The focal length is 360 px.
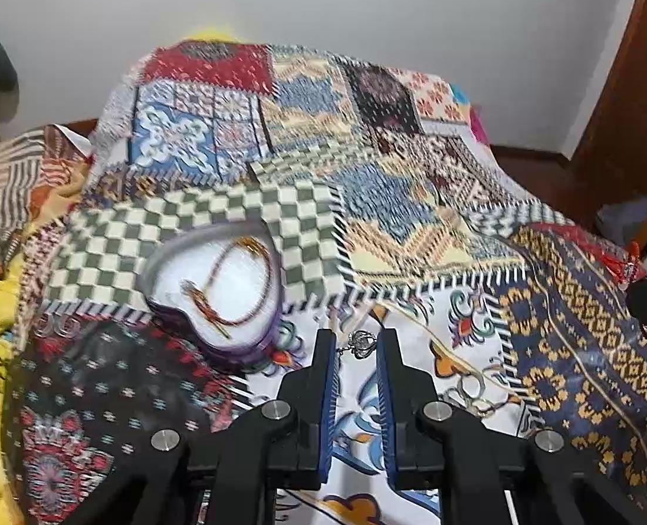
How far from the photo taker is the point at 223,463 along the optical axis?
0.211 feet

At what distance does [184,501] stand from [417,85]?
818 mm

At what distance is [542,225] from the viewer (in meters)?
0.390

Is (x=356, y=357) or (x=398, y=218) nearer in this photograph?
(x=356, y=357)

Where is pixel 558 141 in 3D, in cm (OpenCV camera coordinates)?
(148.7, -77.6, 187.2)

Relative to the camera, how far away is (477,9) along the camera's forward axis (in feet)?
3.914

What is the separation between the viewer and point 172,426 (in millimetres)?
186

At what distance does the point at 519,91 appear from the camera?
1.557 metres

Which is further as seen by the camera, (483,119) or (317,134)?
(483,119)

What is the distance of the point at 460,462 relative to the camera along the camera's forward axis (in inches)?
2.35

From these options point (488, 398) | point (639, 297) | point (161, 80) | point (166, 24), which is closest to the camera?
point (639, 297)

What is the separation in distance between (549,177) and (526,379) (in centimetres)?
207.7

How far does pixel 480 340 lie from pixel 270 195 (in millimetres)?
204

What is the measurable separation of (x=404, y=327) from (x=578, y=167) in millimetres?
2234

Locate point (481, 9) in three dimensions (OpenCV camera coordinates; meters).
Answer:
(0.666, -1.111, 1.192)

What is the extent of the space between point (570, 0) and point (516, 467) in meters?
2.104

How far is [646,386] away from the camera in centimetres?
18.2

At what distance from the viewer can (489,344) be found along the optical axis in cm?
25.0

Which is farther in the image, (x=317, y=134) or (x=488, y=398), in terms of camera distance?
(x=317, y=134)

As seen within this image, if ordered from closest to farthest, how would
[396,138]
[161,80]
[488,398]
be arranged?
[488,398] < [161,80] < [396,138]

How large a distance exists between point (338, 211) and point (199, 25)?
1.223 m

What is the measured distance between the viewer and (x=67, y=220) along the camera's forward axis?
28.2 cm

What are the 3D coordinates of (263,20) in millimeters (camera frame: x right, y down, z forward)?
(-243, -889, 1115)
